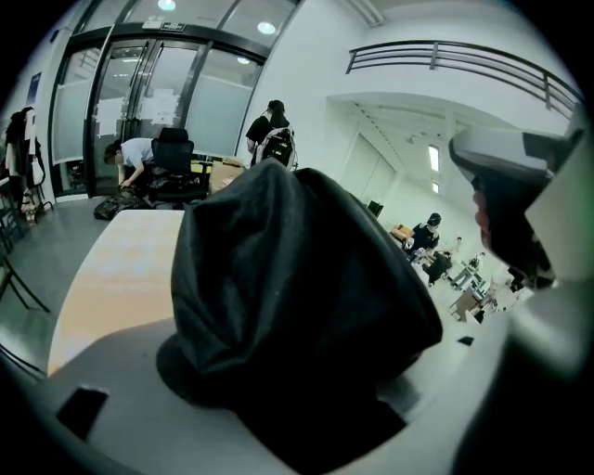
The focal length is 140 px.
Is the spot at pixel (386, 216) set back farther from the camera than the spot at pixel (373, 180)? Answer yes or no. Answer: yes
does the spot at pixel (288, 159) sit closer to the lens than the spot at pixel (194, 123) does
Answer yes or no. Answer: yes
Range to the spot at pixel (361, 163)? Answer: 10.8 feet
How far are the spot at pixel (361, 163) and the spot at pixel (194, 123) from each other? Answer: 12.3 feet
